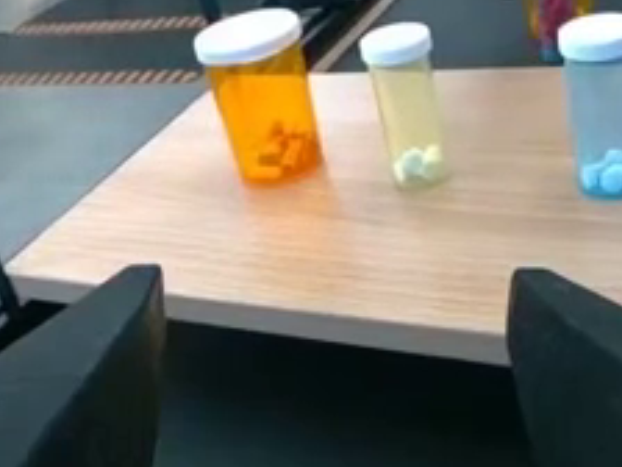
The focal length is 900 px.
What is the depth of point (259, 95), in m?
0.381
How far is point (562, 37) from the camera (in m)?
0.306
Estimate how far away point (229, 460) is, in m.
0.302
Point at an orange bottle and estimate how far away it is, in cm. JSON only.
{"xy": [265, 98], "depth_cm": 38.2}
